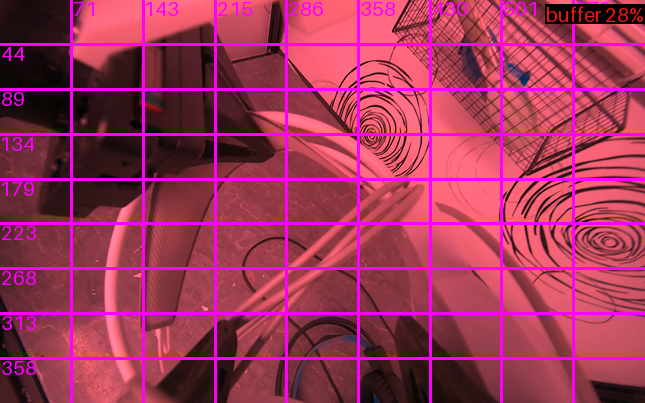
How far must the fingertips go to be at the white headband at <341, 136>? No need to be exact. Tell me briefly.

4in, roughly.

